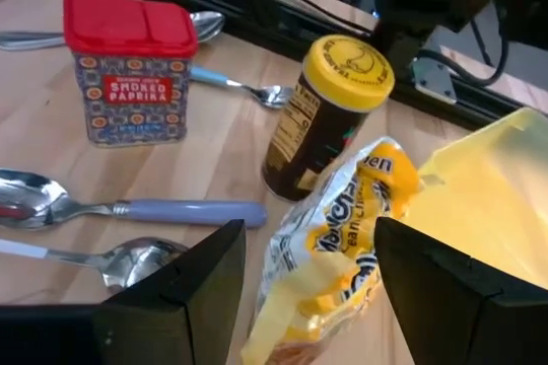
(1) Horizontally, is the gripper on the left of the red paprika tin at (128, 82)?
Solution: No.
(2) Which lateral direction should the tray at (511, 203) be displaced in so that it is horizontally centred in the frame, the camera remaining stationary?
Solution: Left.
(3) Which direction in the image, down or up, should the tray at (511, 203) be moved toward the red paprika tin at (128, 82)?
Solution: Up.
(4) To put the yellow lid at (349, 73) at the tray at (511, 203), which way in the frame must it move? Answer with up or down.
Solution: Down.
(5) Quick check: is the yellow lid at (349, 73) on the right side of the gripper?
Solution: Yes.
